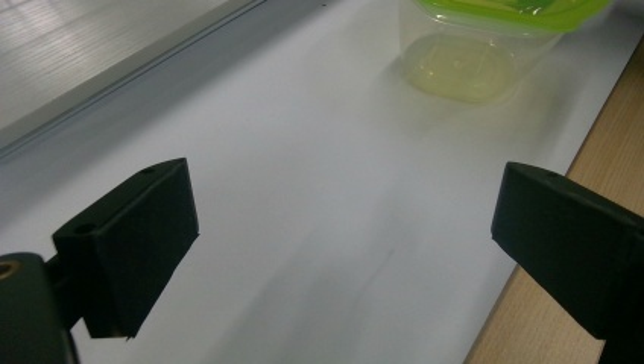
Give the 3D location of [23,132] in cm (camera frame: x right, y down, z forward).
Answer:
(-16.2, -2.7, 17.7)

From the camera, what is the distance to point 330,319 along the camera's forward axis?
0.429ft

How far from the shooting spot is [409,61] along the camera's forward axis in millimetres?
220

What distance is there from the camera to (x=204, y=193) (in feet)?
0.54

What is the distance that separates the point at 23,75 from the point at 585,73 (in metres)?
0.35

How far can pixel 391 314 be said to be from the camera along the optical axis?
0.432 feet

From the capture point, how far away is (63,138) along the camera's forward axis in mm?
186

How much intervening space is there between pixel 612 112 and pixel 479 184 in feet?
0.35

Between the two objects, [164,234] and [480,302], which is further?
[480,302]

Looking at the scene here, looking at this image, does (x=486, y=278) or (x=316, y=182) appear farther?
(x=316, y=182)

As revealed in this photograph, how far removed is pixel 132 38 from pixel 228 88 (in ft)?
0.24

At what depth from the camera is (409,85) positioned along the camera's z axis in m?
0.21

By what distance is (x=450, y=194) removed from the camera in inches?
6.40

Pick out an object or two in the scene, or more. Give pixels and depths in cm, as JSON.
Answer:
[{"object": "tub", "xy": [485, 46], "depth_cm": 22.8}]

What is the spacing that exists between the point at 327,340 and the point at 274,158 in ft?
0.30

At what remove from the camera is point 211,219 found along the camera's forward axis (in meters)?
0.16

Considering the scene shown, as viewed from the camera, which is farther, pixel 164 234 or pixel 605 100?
pixel 605 100

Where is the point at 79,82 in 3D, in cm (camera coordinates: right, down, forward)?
(-14.1, -5.8, 19.0)
